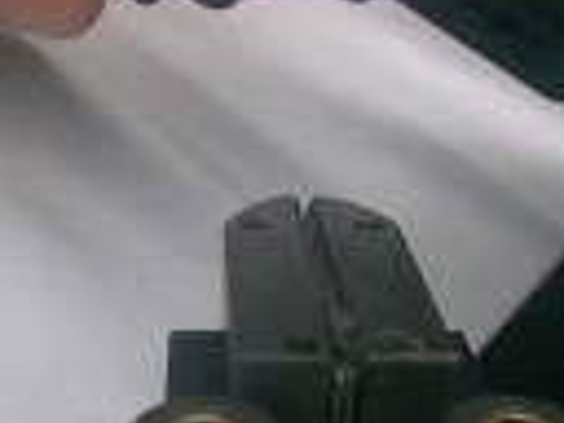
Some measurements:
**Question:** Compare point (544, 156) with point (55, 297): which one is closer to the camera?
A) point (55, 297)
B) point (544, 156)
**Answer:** A)

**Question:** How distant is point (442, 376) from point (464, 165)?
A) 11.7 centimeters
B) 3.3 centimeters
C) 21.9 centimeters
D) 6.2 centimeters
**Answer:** A)

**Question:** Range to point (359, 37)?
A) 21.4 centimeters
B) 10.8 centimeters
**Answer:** A)

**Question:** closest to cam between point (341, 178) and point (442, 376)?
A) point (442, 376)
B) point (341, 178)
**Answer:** A)

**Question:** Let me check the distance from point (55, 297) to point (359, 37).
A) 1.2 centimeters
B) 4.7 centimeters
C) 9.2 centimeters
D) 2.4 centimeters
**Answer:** C)

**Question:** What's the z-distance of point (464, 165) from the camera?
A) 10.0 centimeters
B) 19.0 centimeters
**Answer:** B)

